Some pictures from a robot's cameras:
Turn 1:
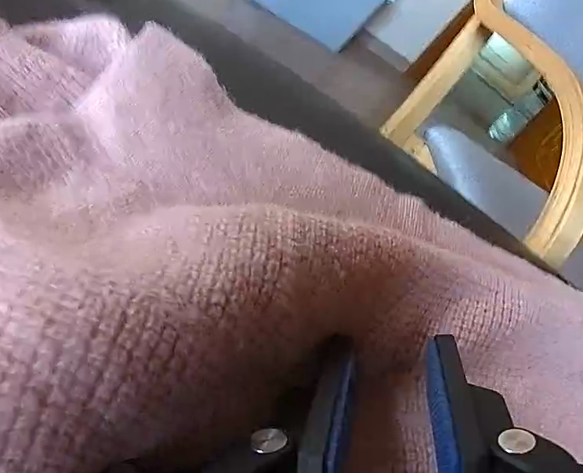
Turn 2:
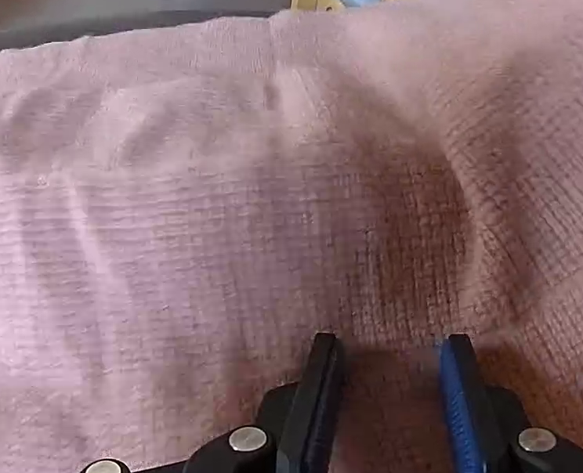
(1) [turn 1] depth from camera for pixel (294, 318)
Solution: 3.7 in
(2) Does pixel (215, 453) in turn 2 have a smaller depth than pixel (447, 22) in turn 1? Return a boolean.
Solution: True
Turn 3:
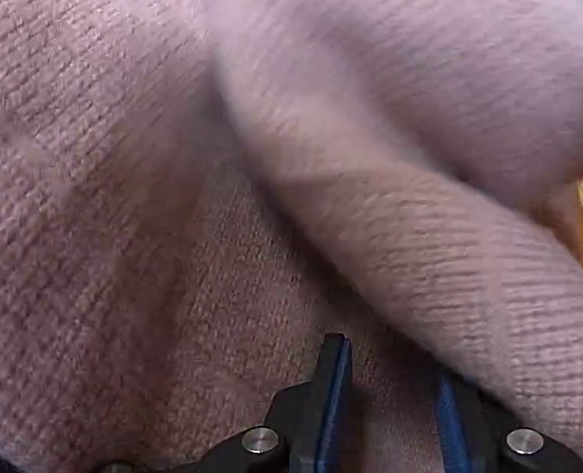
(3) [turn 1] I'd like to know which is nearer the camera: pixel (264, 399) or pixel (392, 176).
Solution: Pixel (264, 399)
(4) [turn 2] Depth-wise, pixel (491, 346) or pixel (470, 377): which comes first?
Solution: Pixel (470, 377)
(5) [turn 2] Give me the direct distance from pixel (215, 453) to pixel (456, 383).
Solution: 1.8 in
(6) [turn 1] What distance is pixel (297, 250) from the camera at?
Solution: 3.8 in
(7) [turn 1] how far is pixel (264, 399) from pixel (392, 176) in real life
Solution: 7.2 in
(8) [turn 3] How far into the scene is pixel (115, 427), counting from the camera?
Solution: 3.1 in
